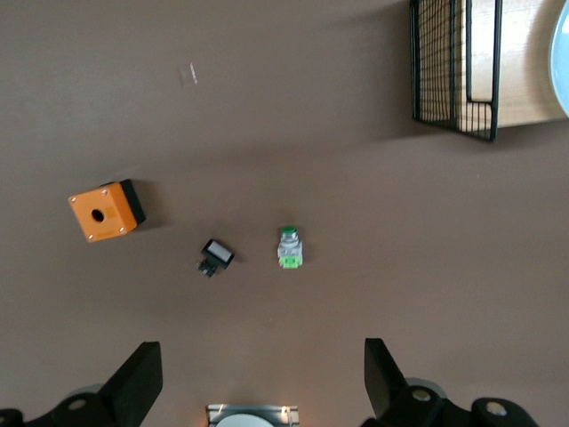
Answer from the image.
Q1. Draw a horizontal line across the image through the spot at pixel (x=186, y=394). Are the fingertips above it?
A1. Yes.

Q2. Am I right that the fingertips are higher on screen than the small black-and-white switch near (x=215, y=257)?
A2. No.

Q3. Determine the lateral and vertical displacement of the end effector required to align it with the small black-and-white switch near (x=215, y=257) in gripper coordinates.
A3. Go 4.3 in left and 1.6 in down.

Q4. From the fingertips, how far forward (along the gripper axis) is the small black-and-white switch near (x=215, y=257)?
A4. Approximately 15.9 in.

